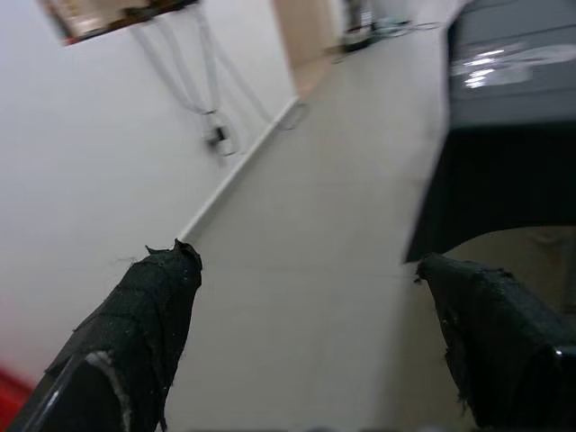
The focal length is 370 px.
**How far away does the spot at pixel (518, 132) sit from the point where this was shot? (Unit: inches) A rough figure will do.**
12 inches

**How far does the spot at pixel (149, 265) lie from the point of view of this shot? (Unit: inches) A rough figure will do.**
3 inches

**The spot at pixel (530, 45) closer than 7 inches to the lens? Answer yes or no.**
no

